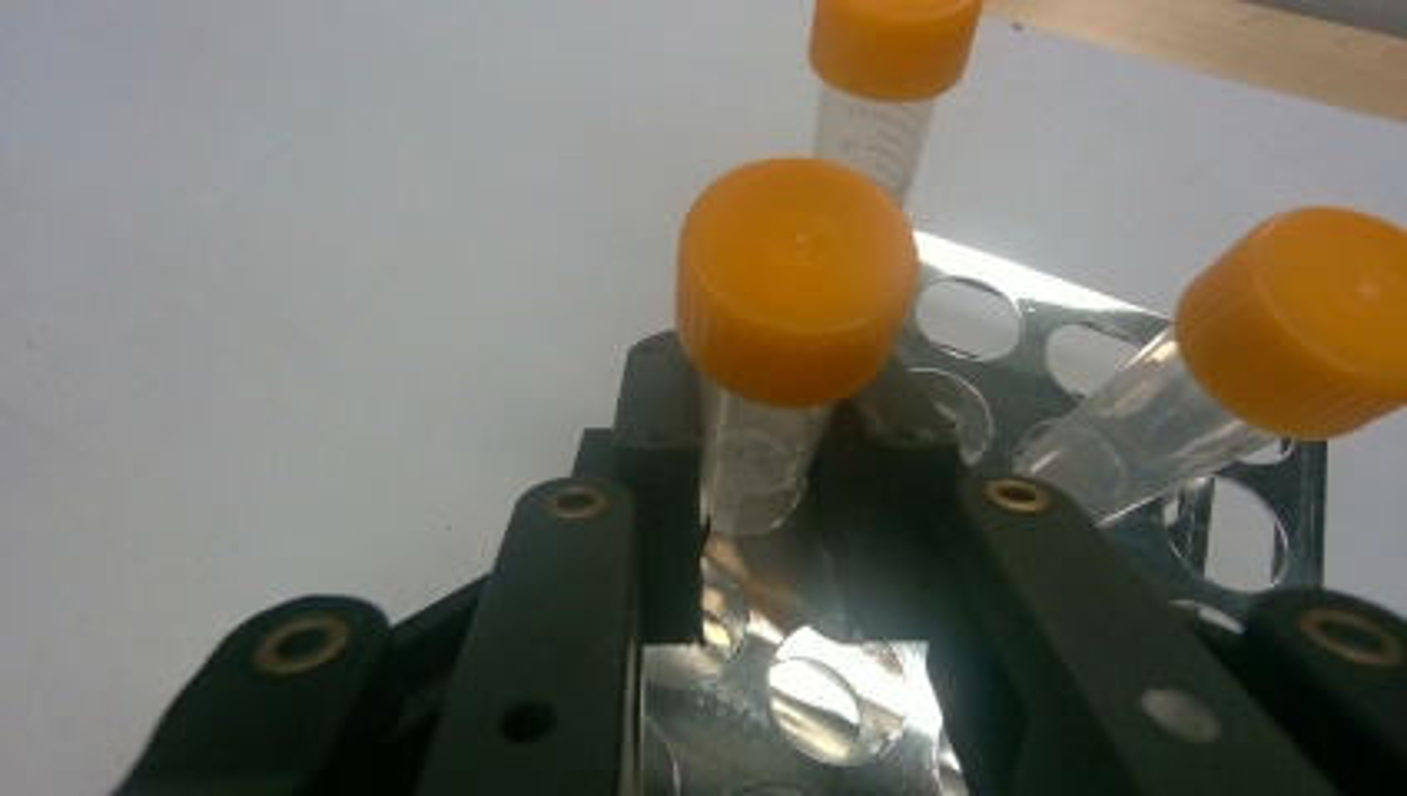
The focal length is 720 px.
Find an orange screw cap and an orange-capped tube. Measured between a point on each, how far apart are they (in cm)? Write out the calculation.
Orange screw cap: pixel (890, 44), depth ≈ 8.8 cm
Orange-capped tube: pixel (1272, 363), depth ≈ 6.6 cm
Difference in the image plane ≈ 5.0 cm
Depth difference = 8.8 − 6.6 = 2.2 cm
Distance = √(difference in the image plane² + depth difference²) = √(5.0² + 2.2²) = 5.5 cm
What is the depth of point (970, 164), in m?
0.26
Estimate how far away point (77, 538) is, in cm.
18.1
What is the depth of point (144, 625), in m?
0.17
